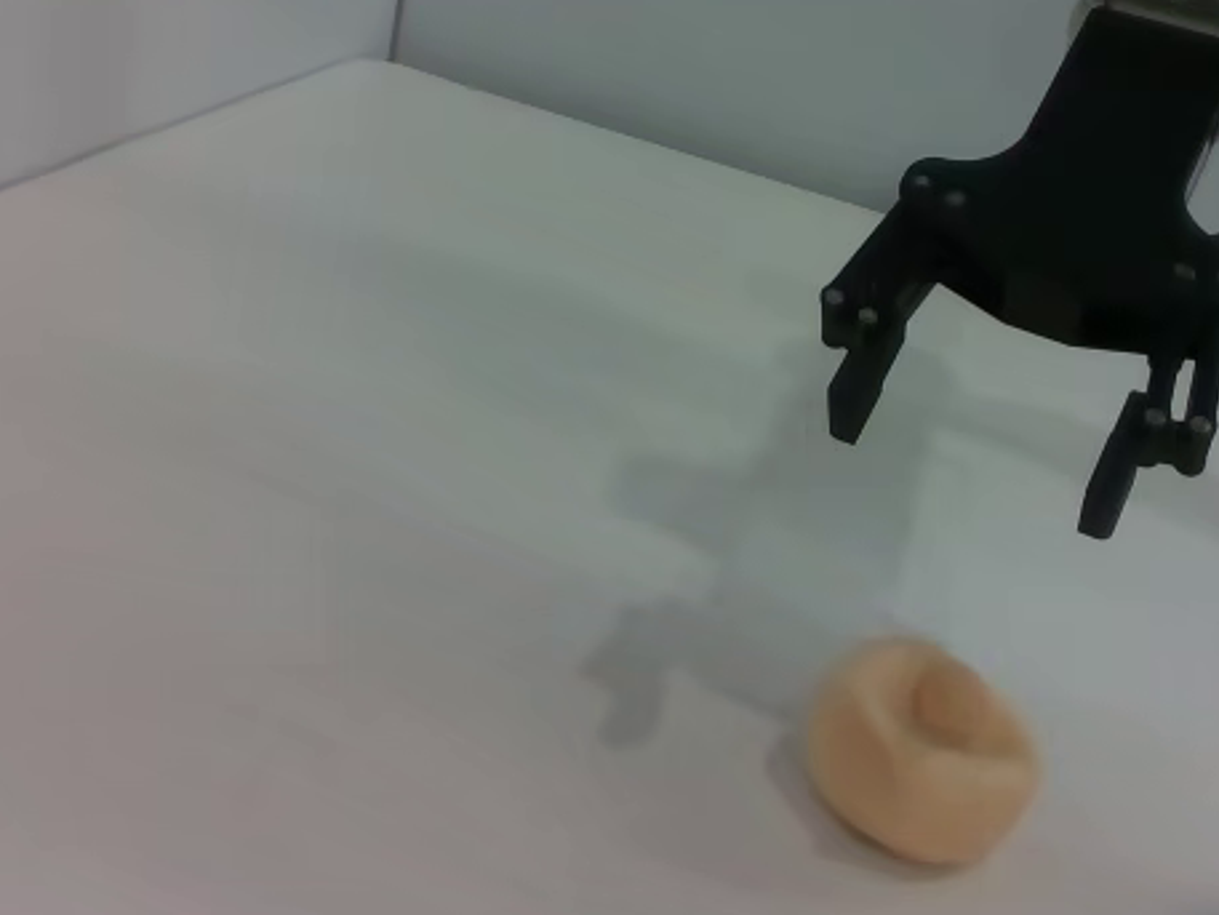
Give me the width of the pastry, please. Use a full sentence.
The width across the pastry works out to 6.1 centimeters.
